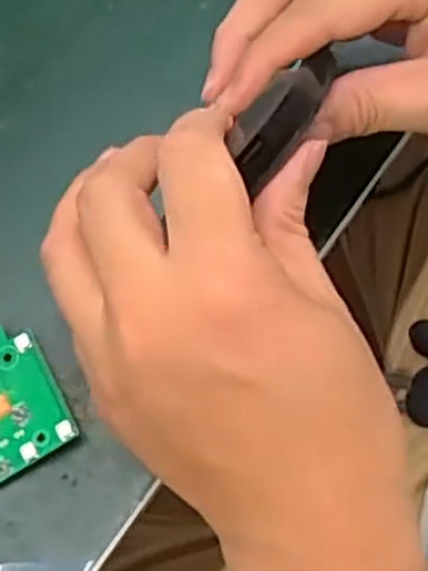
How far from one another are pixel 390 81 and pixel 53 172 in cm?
14.5

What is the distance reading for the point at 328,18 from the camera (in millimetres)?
265

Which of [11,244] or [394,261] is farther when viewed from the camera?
[394,261]

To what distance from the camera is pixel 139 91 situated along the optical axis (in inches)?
13.92

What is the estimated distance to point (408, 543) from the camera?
25.1 centimetres

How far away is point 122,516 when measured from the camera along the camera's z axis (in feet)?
0.991

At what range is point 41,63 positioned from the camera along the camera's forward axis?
0.352 meters

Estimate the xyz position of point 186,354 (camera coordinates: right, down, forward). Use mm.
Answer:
(-7, 18, 225)

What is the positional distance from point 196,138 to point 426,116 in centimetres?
9.1

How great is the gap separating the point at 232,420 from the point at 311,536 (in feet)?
0.132

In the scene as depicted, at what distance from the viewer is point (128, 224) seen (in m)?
0.242

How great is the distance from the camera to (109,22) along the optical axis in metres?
0.363

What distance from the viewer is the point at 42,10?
14.29 inches

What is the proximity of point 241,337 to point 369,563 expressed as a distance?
0.077 meters

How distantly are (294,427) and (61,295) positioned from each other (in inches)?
3.25

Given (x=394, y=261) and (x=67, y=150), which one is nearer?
(x=67, y=150)

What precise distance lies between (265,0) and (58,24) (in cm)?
11.4

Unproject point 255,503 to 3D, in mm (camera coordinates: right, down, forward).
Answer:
(11, 61, 242)

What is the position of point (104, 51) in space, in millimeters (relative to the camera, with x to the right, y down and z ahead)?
(-48, -103, 357)

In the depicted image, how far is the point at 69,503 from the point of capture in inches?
11.88

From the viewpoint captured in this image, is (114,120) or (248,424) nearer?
(248,424)

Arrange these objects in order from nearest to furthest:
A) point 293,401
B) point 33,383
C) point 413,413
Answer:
point 293,401 → point 33,383 → point 413,413

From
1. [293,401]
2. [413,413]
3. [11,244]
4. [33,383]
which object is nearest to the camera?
[293,401]
